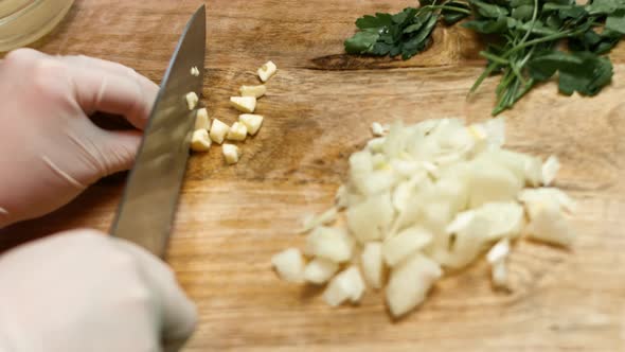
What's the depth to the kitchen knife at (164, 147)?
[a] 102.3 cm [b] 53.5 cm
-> b
